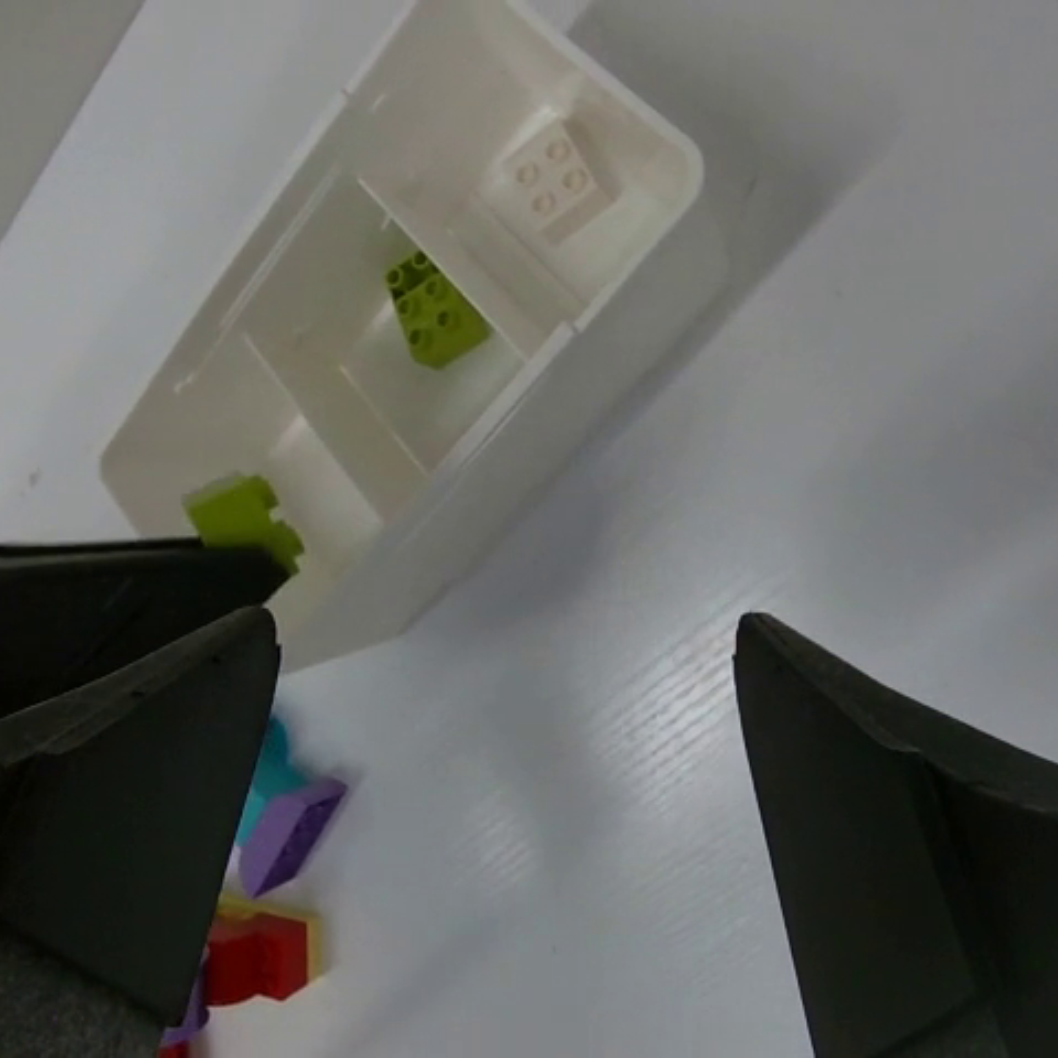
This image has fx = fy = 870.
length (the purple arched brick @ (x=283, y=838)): 6.4 centimetres
